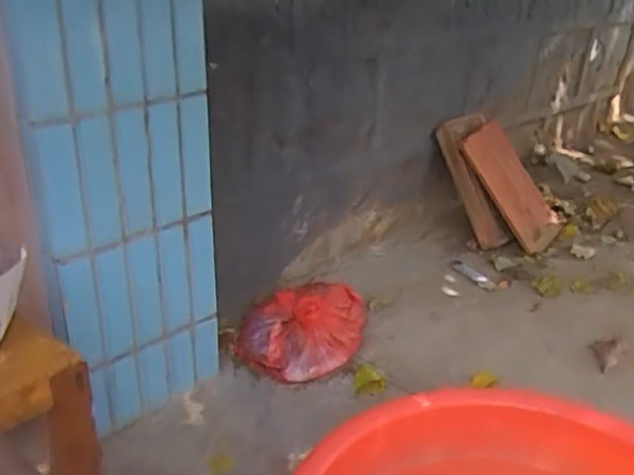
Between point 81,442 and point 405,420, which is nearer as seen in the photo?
point 81,442

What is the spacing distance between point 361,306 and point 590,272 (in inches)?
22.36

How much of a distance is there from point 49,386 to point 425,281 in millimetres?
966

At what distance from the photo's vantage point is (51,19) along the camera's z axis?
950 mm

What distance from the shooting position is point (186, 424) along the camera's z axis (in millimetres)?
1142

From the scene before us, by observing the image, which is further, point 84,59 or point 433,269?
point 433,269

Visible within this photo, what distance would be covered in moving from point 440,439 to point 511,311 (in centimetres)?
56.5

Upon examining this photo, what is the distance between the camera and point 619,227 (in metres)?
1.640

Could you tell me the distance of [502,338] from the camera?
1312 millimetres

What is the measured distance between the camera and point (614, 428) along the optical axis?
0.852m

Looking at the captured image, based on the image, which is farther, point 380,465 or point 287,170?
point 287,170

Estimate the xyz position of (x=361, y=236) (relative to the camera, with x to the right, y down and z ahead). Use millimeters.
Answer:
(104, -1, 1520)

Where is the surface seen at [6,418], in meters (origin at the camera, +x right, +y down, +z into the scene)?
(-0.291, 0.171, 0.611)

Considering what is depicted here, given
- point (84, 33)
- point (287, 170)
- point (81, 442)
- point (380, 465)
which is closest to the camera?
point (81, 442)

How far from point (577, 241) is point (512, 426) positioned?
850 millimetres

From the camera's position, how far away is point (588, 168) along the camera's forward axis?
6.190 feet

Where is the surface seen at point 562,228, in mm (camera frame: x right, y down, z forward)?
(615, -23, 1634)

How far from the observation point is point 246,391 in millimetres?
1168

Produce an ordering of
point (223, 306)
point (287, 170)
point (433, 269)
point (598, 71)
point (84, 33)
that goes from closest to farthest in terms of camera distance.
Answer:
point (84, 33) < point (287, 170) < point (433, 269) < point (223, 306) < point (598, 71)

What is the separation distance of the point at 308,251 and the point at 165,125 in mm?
555

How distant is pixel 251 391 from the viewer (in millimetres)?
1168

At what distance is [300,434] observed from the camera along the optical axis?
111.9 centimetres

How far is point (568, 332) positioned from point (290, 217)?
1.996 ft
